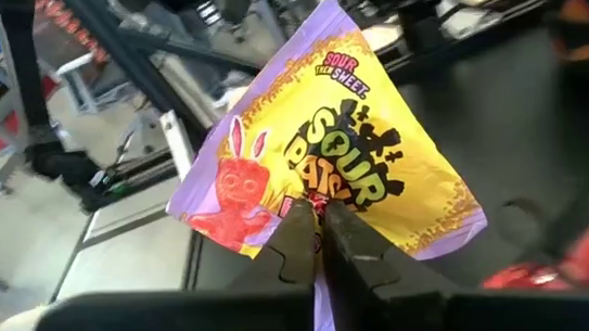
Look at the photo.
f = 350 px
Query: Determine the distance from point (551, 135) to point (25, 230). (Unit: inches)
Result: 144.3 in
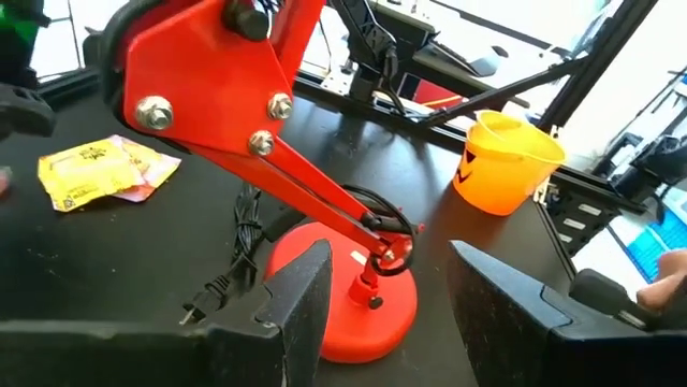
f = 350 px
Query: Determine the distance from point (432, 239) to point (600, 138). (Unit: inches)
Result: 132.6 in
